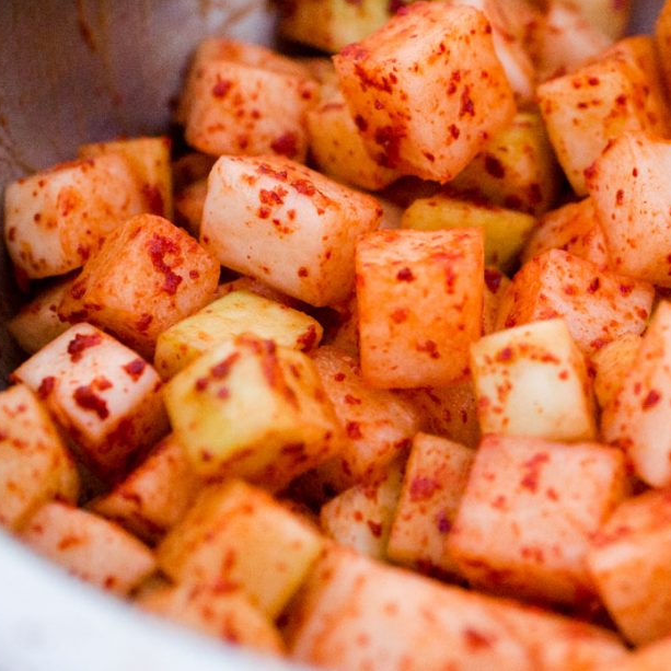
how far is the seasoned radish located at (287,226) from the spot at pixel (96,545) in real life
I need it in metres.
approx 0.058 meters

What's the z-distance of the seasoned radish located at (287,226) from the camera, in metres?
0.236 meters.

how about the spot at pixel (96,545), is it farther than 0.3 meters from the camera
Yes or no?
No.

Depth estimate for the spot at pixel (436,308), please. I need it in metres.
I'd say 0.224 meters.

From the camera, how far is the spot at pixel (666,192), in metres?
It's roughly 0.242 meters from the lens.

